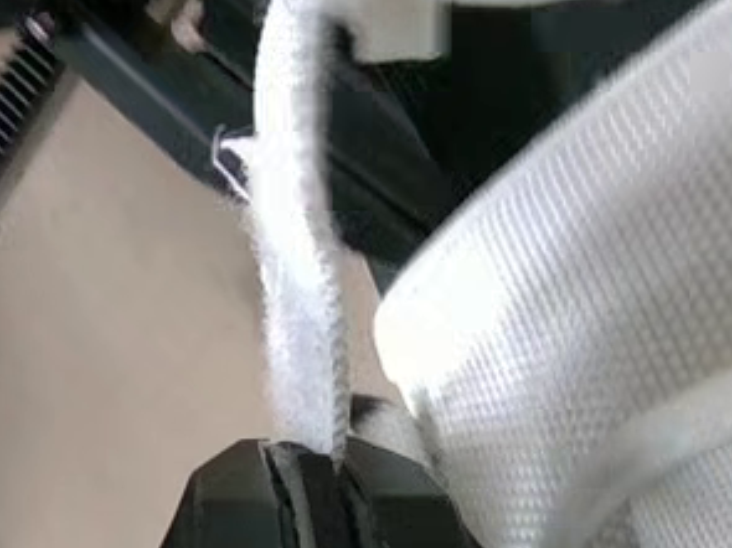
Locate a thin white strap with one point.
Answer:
(301, 249)

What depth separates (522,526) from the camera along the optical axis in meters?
0.10

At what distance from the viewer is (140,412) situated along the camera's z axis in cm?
22.4

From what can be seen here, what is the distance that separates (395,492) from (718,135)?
4.7 centimetres

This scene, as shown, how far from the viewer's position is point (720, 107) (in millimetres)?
97

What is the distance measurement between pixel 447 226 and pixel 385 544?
5.0 cm

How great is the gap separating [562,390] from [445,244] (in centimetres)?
2.1

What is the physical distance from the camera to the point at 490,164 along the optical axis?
0.12m

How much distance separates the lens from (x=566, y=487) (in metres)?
0.10

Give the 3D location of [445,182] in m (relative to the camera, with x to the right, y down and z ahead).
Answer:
(0.009, -0.010, 0.116)

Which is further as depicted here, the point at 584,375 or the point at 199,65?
the point at 199,65

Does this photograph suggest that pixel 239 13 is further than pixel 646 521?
Yes

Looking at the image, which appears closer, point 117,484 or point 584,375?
point 584,375

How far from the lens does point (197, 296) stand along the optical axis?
0.709 feet

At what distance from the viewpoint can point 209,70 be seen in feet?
0.46

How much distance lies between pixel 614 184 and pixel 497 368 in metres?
0.02

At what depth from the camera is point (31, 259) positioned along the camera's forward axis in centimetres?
25.1

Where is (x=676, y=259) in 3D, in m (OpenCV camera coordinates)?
(0.029, -0.001, 0.098)
